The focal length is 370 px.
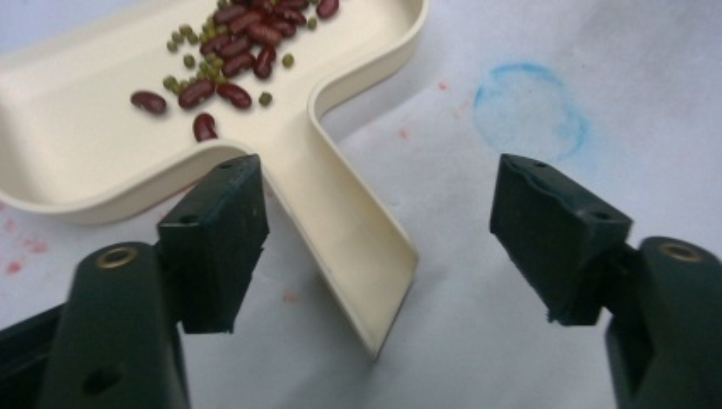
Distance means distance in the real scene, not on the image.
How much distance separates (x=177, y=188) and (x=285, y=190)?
0.04 metres

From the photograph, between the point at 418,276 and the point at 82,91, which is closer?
the point at 418,276

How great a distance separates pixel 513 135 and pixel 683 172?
0.06 meters

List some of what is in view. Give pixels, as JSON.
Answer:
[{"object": "faint blue ring stain", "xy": [532, 106]}]

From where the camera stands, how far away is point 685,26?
16.7 cm

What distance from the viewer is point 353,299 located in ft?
0.40

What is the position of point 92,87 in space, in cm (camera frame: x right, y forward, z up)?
(-11.4, 15.6, 5.0)

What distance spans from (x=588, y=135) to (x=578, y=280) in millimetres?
96

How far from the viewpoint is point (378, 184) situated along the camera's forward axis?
13.7 centimetres

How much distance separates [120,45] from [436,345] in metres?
0.18

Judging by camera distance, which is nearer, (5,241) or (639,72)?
(5,241)

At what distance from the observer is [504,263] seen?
0.412 ft

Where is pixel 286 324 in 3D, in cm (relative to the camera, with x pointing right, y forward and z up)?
(-2.4, 11.8, -3.8)

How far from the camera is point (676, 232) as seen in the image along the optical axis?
13.0cm

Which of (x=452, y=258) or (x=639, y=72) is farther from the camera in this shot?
(x=639, y=72)

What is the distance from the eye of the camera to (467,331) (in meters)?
0.12

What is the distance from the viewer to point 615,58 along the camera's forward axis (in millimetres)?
160

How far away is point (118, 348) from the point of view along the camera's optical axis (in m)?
0.05
